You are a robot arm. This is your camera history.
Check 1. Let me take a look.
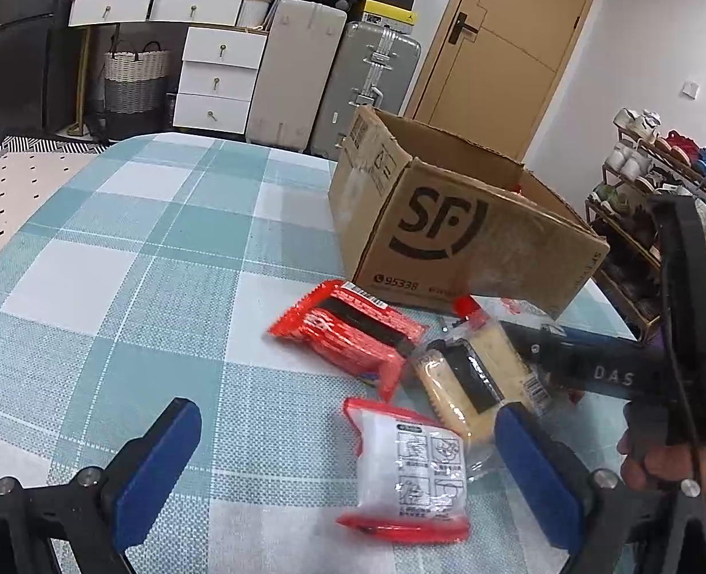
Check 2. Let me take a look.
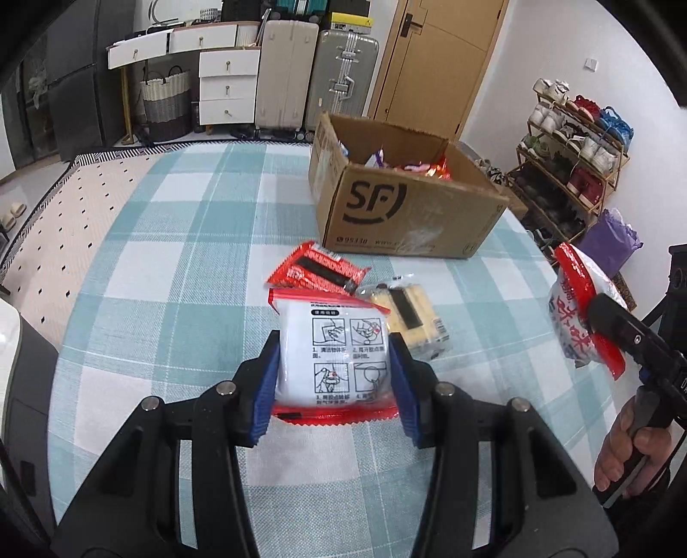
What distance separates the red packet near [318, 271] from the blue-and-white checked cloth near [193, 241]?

About 17.1 centimeters.

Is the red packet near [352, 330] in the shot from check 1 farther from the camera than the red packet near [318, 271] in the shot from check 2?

No.

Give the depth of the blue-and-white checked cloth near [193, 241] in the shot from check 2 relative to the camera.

About 30.5 centimeters.

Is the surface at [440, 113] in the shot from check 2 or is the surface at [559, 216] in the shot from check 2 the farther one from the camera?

The surface at [440, 113] in the shot from check 2.

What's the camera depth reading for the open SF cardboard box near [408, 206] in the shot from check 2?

About 28.9 centimeters.

